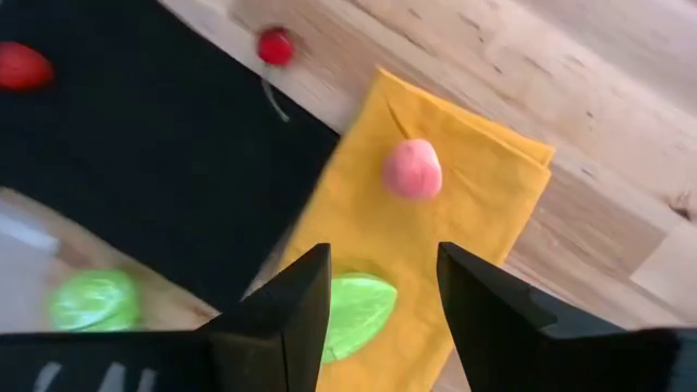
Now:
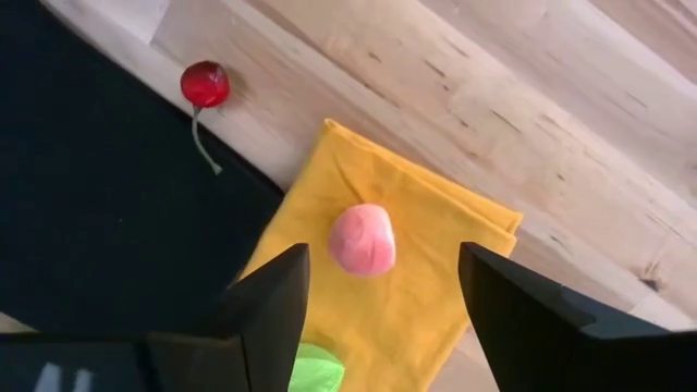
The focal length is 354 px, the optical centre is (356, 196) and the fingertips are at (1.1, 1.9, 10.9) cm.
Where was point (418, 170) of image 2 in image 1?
[459, 111]
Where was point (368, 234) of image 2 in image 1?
[417, 161]
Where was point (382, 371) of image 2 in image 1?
[429, 297]
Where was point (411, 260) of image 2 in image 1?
[454, 192]
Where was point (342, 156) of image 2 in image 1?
[393, 99]
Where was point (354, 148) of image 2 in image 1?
[404, 91]
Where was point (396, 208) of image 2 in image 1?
[440, 144]
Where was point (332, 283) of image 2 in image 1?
[384, 214]
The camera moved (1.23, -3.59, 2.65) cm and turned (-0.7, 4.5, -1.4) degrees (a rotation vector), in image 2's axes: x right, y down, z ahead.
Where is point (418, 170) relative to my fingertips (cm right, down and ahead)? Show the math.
In image 1: (459, 111)
Lens distortion: small
Corrected for the turn = (459, 111) rotated by (0.7, -4.5, 1.4) degrees = (432, 110)
Parallax in y = 110 - 170 = -60 px
Pixels from centre = 110 - 196 = -86 px
Depth = (focal length * move down - pixels from centre * move ahead) / parallax = (354 * (-3.59) - (-86) * 2.65) / (-60) = (-1270.86 - (-227.9)) / (-60) = -1042.96 / (-60) = 17.4 cm
Right of the camera = (x - centre x) * depth / focal length = (418 - 356) * 17.4 / 354 = 3.0 cm
Down from the camera = (y - centre y) * depth / focal length = (170 - 196) * 17.4 / 354 = -1.3 cm
From the fingertips = (right, down, depth) - fingertips = (3.0, -1.3, 17.4) - (1.1, 1.9, 10.9) = (1.9, -3.2, 6.5) cm
Would closing now pinch that exact spot? no
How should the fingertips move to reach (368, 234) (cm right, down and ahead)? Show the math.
In image 1: (417, 161)
Lens distortion: small
Corrected for the turn = (417, 161) rotated by (0.7, -4.5, 1.4) degrees = (390, 158)
Parallax in y = 158 - 234 = -76 px
Pixels from centre = 158 - 196 = -38 px
Depth = (focal length * move down - pixels from centre * move ahead) / parallax = (354 * (-3.59) - (-38) * 2.65) / (-76) = (-1270.86 - (-100.7)) / (-76) = -1170.16 / (-76) = 15.4 cm
Right of the camera = (x - centre x) * depth / focal length = (368 - 356) * 15.4 / 354 = 0.5 cm
Down from the camera = (y - centre y) * depth / focal length = (234 - 196) * 15.4 / 354 = 1.7 cm
From the fingertips = (right, down, depth) - fingertips = (0.5, 1.7, 15.4) - (1.1, 1.9, 10.9) = (-0.6, -0.2, 4.5) cm
Would closing now pinch that exact spot? no
